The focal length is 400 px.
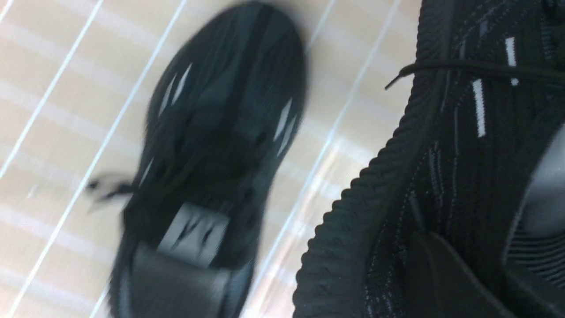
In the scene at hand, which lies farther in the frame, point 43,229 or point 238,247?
point 43,229

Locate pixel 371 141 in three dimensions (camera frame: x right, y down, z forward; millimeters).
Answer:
(71, -18, 322)

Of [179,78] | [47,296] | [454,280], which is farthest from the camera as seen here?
[47,296]

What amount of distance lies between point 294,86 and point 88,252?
0.602 ft

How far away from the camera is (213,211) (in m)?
0.20

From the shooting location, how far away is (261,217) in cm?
22.7

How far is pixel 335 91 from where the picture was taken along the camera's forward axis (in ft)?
1.03

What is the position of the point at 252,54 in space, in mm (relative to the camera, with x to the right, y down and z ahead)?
(-20, -68, 248)

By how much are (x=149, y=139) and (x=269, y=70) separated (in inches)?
3.37

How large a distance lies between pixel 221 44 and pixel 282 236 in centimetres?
14.9

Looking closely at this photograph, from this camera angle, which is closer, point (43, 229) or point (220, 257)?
point (220, 257)

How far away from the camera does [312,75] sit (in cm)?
31.1

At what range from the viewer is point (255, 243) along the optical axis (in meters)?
0.22

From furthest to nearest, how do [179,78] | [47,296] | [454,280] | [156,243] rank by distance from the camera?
[47,296]
[179,78]
[156,243]
[454,280]

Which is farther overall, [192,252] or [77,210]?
[77,210]

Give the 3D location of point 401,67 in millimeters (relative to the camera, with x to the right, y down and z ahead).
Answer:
(95, -79, 326)

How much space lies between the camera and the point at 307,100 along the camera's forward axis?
1.019 ft

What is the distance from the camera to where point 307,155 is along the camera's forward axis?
31.1 cm

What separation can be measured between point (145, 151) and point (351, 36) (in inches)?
7.21

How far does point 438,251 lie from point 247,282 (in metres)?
0.15

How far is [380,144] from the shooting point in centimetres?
32.4

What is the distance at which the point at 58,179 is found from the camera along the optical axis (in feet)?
0.90

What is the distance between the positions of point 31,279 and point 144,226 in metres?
0.15
